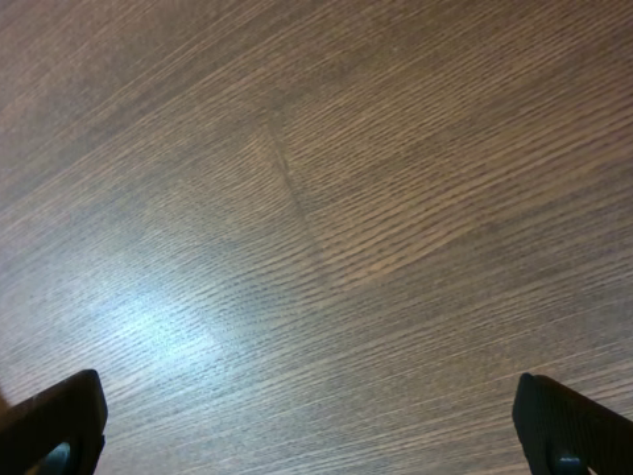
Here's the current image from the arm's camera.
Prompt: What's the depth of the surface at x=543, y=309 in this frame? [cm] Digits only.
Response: 18.8

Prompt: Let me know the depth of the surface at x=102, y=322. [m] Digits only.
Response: 0.265

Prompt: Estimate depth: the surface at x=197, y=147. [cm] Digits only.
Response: 24.7

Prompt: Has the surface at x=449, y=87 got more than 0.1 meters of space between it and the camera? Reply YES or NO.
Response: YES

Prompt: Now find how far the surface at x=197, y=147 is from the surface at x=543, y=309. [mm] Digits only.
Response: 198

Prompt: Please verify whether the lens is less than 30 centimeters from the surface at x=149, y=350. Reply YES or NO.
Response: YES

